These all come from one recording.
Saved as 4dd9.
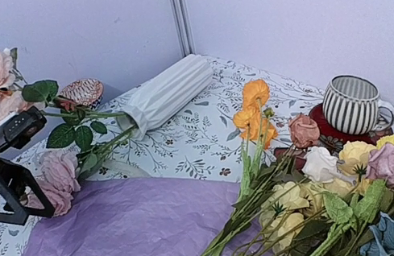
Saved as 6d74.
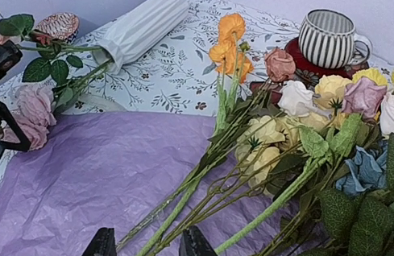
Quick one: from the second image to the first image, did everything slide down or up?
down
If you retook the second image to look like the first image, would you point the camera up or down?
up
